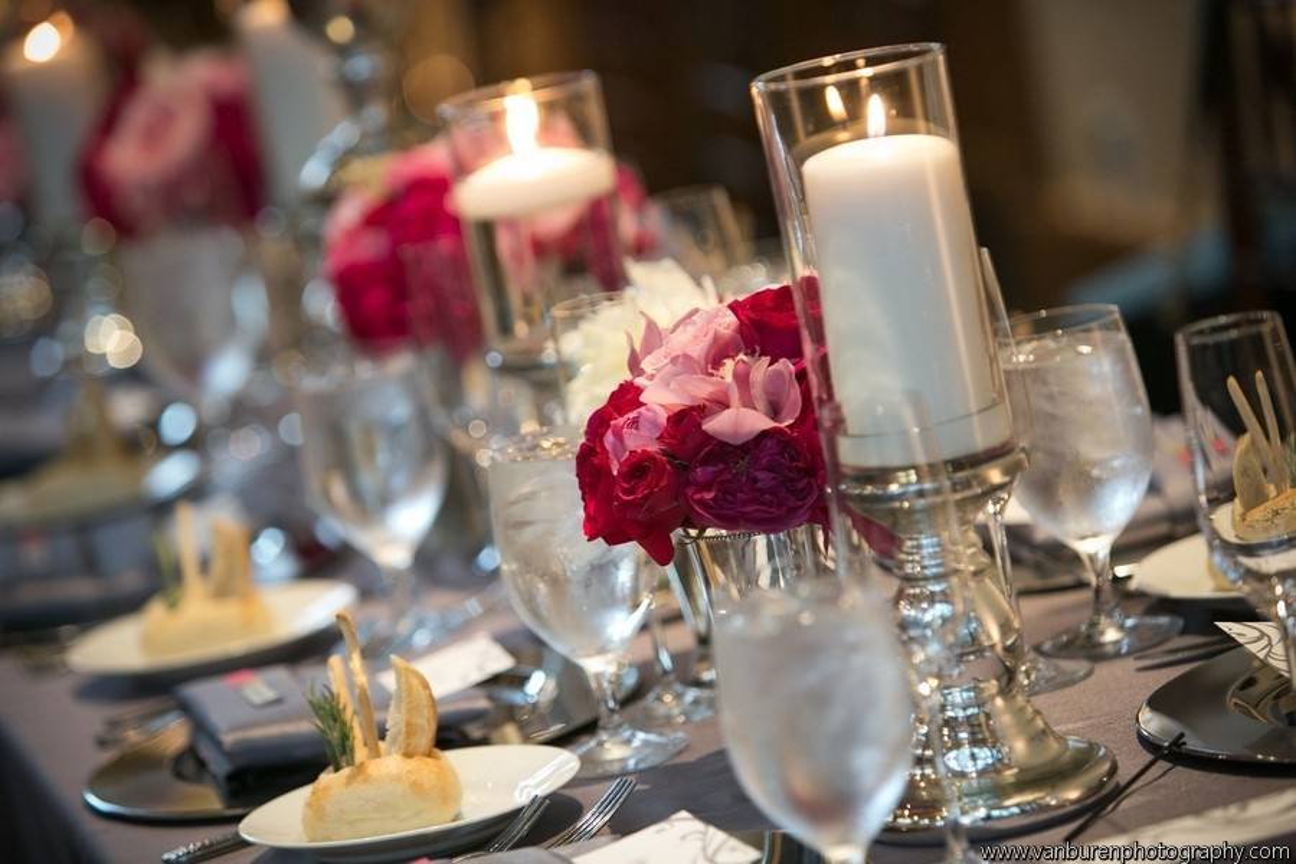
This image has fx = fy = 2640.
Operator: What would you say the width of the white pillar candle at (x=903, y=295) is?
Robot: 0.07 m.
Operator: What would you say the width of the water goblet at (x=1085, y=460) is?
Robot: 0.07 m.
Operator: Determine whether the white pillar candle at (x=903, y=295) or the water goblet at (x=1085, y=460) is larger by longest dimension.
Robot: The water goblet.
Operator: longest dimension the red flower arrangement in background at (x=431, y=255)
Robot: 0.23 m.
Operator: Tell me which of the red flower arrangement in background at (x=431, y=255) and the folded dark napkin at (x=282, y=727) sits nearer to the lens.
Robot: The folded dark napkin.
Operator: Okay, the white pillar candle at (x=903, y=295) versus the water goblet at (x=1085, y=460): which one's closer to the camera?
Robot: The white pillar candle.
